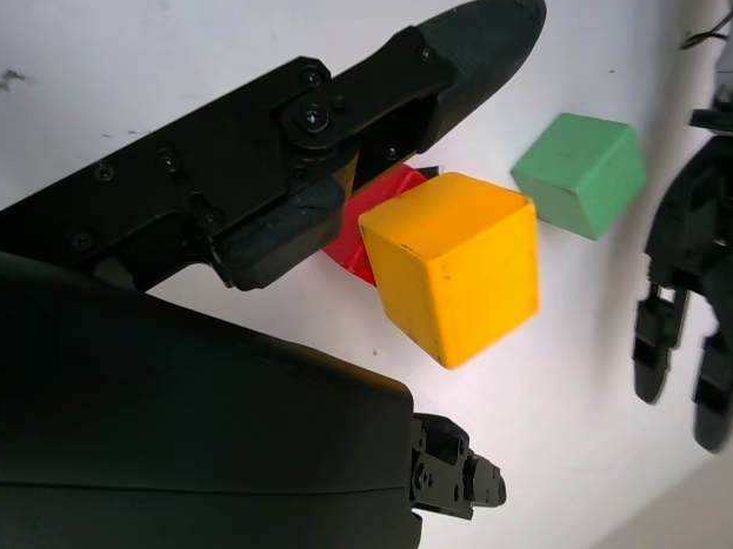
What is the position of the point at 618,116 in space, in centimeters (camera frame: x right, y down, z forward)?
(16.6, -10.4, 30.0)

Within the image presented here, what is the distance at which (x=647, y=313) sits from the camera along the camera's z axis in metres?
0.353

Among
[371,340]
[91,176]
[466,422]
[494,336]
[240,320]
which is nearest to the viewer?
[91,176]

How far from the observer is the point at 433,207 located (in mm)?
162

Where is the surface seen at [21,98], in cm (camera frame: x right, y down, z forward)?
(-11.5, -5.9, 15.4)

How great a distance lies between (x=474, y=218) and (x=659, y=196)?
28.7 cm

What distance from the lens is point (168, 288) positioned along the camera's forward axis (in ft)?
0.671

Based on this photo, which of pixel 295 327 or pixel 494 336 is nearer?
pixel 494 336

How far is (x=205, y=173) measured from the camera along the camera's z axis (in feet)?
0.251

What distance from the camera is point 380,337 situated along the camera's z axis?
27.1 cm

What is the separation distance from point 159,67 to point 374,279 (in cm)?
11.2

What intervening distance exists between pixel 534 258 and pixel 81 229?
136mm

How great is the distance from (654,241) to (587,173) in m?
0.133

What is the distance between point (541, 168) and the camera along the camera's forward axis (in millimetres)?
259

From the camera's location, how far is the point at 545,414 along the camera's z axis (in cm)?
39.6

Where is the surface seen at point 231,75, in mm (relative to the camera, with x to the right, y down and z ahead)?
(-53, -78, 181)

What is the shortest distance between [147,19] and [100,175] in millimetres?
120

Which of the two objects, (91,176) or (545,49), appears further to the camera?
(545,49)

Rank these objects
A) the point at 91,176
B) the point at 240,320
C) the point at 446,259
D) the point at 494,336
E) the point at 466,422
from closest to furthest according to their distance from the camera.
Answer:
the point at 91,176, the point at 446,259, the point at 494,336, the point at 240,320, the point at 466,422

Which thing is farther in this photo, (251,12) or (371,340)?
(371,340)

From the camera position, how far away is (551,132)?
268mm

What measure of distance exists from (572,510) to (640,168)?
1.358 ft

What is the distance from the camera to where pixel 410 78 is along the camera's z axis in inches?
3.39
